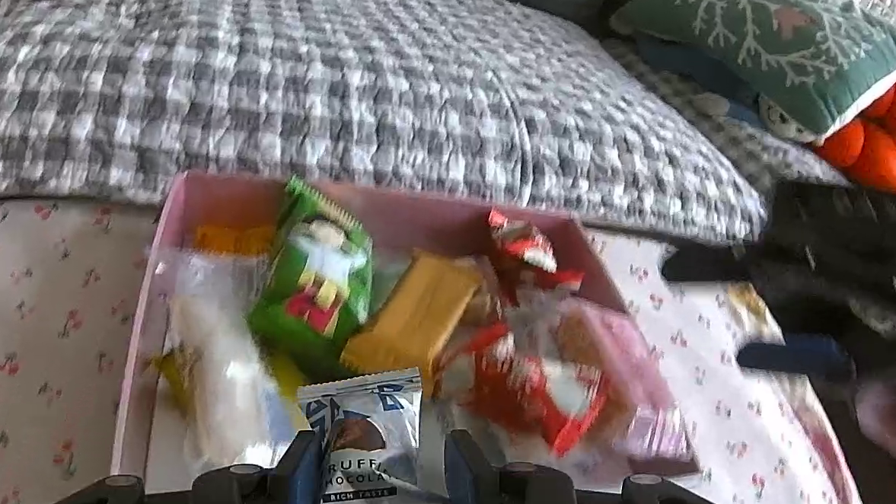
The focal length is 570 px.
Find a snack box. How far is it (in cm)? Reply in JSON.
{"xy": [401, 221], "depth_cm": 33.7}
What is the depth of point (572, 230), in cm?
35.2
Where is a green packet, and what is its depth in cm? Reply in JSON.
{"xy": [312, 304], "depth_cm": 23.8}
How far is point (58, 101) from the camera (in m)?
0.302
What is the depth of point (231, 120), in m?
0.331
